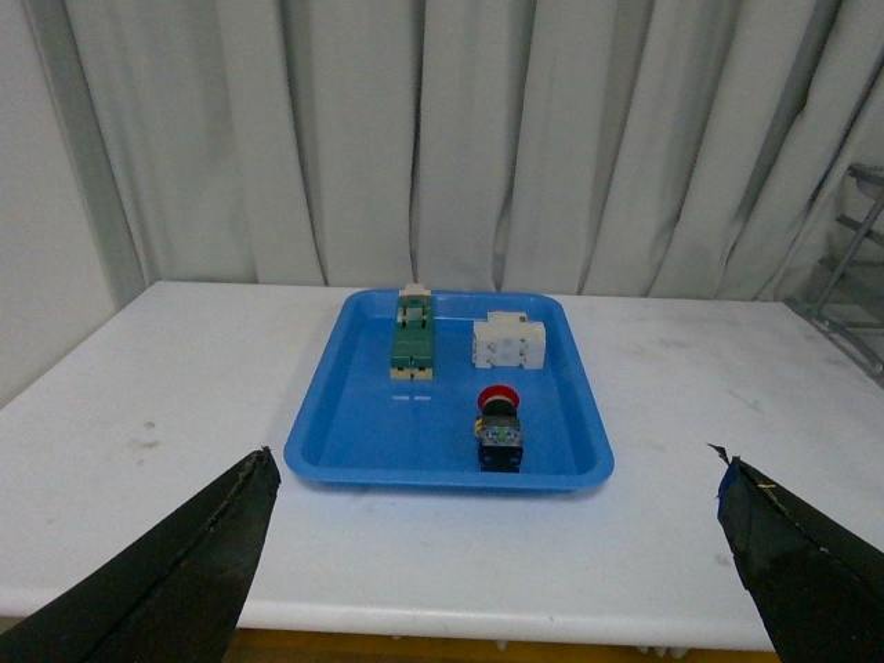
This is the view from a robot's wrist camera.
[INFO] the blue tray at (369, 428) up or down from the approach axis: Down.
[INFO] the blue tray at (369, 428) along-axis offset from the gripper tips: 32.1 centimetres.
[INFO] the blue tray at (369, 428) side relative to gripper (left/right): Left.
